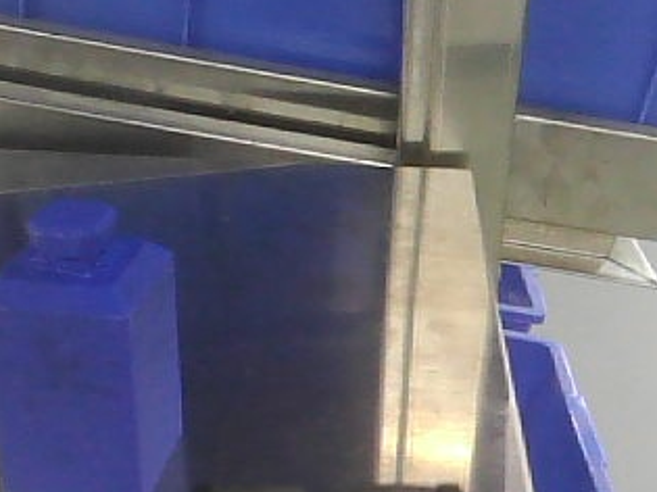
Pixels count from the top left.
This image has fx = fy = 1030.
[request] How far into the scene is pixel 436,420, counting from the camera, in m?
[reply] 0.354 meters
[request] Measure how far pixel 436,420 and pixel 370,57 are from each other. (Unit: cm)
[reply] 33.2 centimeters
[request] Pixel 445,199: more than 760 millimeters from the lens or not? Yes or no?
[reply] no
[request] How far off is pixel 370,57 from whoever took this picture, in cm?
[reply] 63.5 centimeters
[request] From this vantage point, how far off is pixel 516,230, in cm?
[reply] 65.9 centimeters
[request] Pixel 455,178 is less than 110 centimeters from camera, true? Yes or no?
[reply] yes
